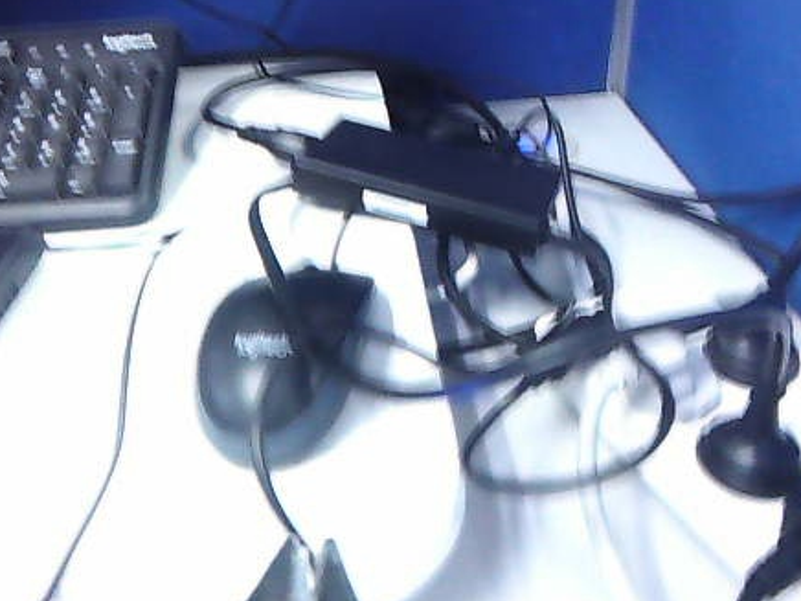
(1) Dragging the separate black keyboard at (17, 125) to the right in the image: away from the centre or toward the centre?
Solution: toward the centre
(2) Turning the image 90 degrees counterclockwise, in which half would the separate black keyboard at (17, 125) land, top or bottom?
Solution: bottom
